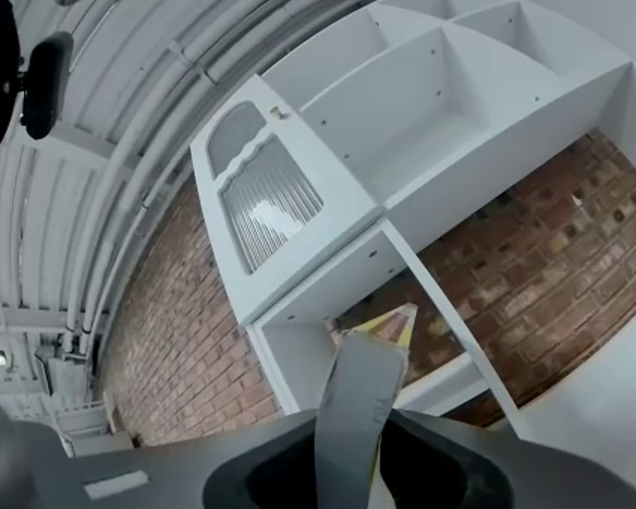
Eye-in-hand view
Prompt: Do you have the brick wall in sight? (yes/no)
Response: Yes

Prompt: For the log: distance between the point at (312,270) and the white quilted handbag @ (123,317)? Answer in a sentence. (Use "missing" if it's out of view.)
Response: missing

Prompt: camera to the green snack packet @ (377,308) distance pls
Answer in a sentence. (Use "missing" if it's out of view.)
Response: missing

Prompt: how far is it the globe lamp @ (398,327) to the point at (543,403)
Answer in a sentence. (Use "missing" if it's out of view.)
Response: missing

